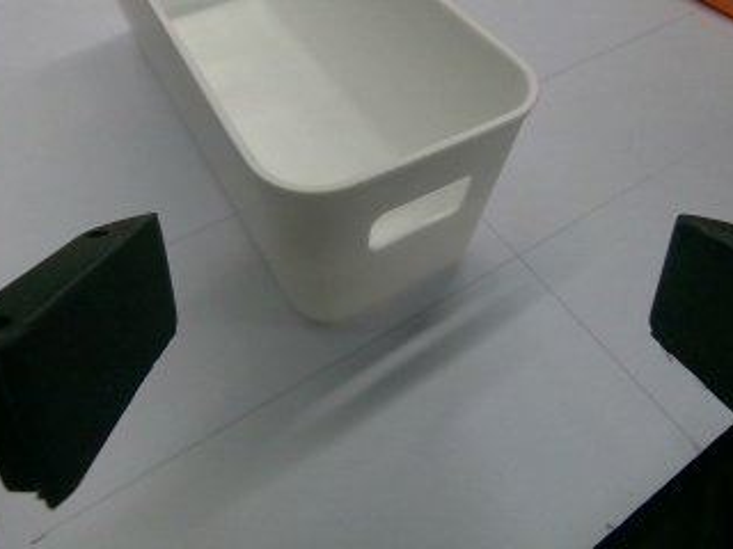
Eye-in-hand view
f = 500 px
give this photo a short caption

white plastic bin between gripper jaws

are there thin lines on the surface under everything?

yes, thin dark lines run across the pale surface.

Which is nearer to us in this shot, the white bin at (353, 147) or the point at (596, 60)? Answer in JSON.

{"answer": "white bin at (353, 147)"}

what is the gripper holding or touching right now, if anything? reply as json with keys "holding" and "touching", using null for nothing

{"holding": null, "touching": null}

